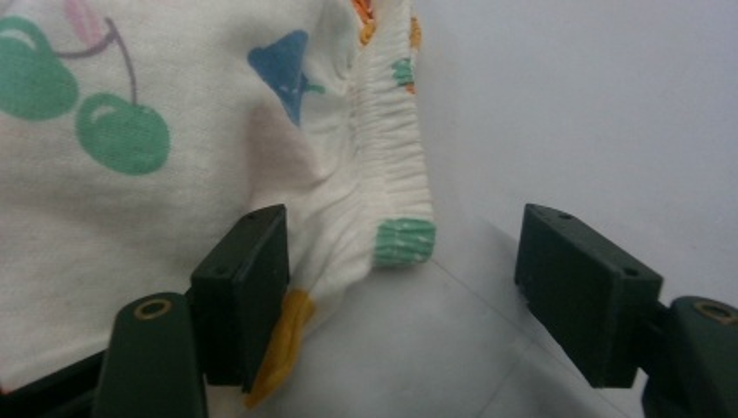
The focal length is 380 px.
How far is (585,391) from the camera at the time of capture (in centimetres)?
9.6

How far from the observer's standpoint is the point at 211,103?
0.259ft

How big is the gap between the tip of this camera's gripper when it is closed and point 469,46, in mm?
81

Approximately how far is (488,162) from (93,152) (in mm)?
105

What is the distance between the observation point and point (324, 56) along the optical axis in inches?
4.07

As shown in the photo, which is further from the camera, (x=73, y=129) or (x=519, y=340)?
(x=519, y=340)

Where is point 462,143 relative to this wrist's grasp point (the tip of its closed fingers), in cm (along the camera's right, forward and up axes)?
(2.3, 1.5, 2.8)

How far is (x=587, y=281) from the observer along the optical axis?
0.223ft

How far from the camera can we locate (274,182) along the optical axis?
0.094m

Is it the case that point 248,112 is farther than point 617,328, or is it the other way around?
point 248,112

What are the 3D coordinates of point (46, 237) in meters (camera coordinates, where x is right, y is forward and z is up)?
(-0.063, 0.073, -0.006)

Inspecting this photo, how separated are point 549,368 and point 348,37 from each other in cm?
10.7

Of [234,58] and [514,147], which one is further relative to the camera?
[514,147]

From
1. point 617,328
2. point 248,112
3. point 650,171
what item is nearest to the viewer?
point 617,328

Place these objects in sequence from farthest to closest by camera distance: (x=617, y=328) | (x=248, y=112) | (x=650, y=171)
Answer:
(x=650, y=171) > (x=248, y=112) > (x=617, y=328)

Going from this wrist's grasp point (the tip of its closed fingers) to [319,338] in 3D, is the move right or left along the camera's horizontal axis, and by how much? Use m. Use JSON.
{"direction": "left", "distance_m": 0.022}

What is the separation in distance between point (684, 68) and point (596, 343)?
0.124m

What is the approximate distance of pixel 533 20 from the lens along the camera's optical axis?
0.148 meters

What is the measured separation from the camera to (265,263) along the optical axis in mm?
74

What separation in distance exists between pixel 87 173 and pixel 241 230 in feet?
0.100

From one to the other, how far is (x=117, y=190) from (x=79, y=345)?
0.110ft

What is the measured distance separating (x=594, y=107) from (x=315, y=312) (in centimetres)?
11.5

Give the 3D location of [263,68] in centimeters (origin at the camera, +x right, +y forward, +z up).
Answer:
(-2.4, 8.7, 3.2)

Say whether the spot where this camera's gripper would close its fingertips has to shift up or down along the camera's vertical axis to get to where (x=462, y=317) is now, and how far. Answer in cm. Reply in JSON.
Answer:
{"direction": "down", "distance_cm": 2.4}

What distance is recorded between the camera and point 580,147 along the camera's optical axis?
124 mm

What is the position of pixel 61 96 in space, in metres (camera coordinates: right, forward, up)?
(-0.056, 0.069, 0.021)

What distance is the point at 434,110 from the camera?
13.3 cm
